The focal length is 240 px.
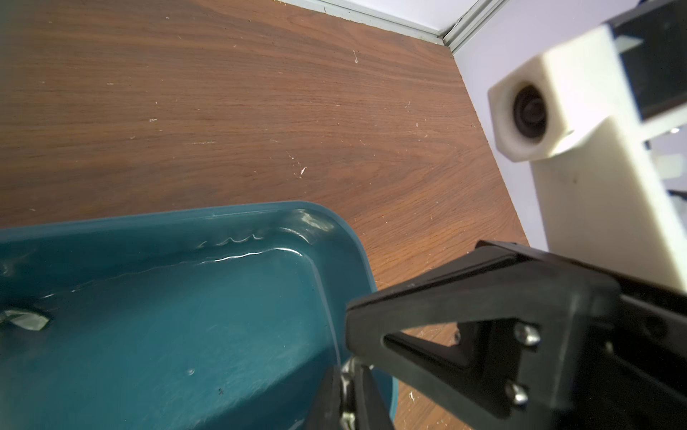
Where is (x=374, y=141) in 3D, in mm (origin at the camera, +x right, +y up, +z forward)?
(40, 113, 319)

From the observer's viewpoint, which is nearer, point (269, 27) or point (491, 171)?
point (269, 27)

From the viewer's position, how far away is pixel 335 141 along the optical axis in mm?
284

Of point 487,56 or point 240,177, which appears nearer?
point 240,177

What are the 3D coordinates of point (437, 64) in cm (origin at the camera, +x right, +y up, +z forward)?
(18.4, 31.0, 47.3)

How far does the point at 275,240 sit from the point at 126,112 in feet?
0.465

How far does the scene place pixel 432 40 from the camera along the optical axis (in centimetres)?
49.4

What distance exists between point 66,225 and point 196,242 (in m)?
0.061

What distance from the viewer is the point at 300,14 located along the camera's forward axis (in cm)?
30.3

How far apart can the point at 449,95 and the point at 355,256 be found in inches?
17.06

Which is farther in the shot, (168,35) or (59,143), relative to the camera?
(168,35)

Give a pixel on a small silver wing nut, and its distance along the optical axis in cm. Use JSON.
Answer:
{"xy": [347, 367], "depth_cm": 9.4}

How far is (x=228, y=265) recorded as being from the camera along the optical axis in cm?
18.8

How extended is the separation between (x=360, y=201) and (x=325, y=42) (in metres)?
0.209

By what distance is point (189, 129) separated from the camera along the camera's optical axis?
0.201 meters

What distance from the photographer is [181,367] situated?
0.158 meters

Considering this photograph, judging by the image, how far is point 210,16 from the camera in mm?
236

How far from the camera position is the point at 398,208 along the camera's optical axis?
31.4 cm
